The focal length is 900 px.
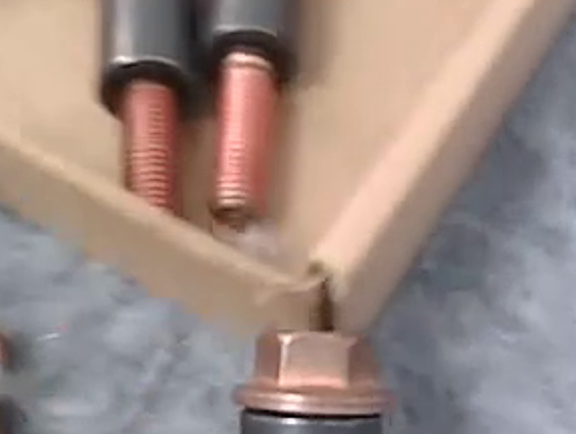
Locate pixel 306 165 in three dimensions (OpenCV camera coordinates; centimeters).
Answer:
(0.3, -0.9, 17.0)

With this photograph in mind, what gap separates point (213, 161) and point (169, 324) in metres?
0.035

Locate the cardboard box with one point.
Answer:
(502, 67)

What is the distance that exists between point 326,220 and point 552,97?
0.049m

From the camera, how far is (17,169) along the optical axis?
0.141 m

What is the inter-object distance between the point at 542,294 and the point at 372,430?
0.052 meters

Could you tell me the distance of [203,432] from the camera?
0.465 ft

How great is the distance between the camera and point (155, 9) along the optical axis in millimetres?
170

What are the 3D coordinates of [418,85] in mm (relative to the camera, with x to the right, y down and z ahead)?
(25, -26, 178)

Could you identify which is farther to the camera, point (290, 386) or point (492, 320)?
point (492, 320)

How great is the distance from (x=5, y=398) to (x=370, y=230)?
6.7cm

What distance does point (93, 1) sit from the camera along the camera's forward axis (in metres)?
0.193

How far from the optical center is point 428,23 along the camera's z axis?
0.185 metres

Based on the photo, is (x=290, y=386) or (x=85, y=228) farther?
(x=85, y=228)

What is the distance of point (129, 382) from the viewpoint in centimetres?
14.7

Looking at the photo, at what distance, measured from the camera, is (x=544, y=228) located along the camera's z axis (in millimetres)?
156

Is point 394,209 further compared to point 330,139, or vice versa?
point 330,139

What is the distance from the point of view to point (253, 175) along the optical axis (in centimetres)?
16.0
